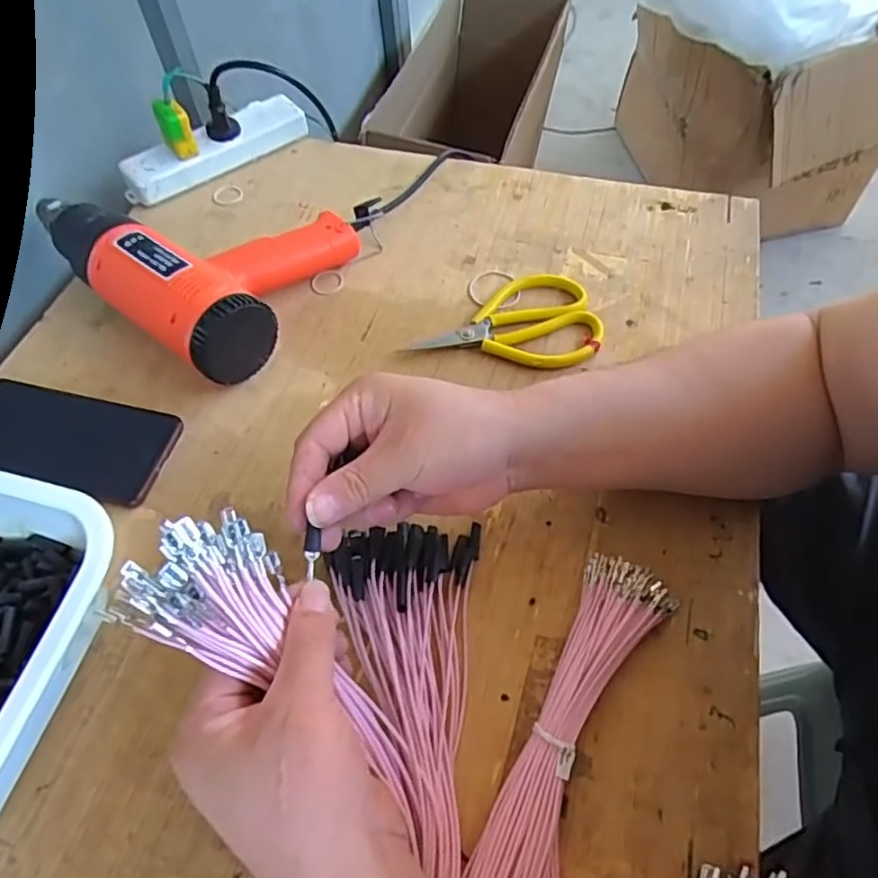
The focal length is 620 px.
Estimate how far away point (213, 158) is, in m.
0.620
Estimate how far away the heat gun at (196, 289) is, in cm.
53.0
